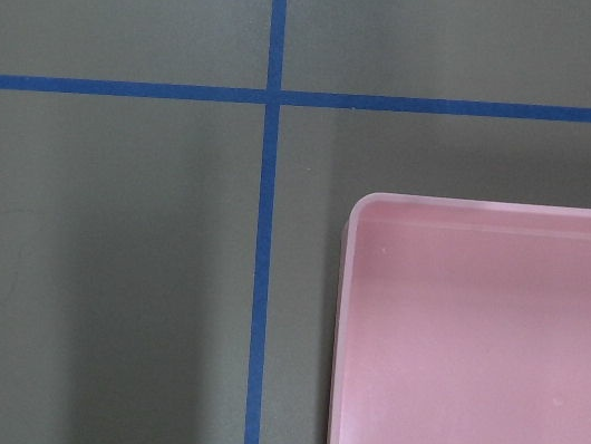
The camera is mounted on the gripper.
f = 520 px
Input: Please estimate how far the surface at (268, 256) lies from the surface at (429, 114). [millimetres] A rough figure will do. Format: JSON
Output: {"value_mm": 149}
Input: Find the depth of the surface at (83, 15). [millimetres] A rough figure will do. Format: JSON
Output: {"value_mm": 352}
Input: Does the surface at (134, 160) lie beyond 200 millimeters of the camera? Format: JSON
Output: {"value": true}
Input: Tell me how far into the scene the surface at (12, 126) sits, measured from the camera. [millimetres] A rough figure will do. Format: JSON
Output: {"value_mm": 350}
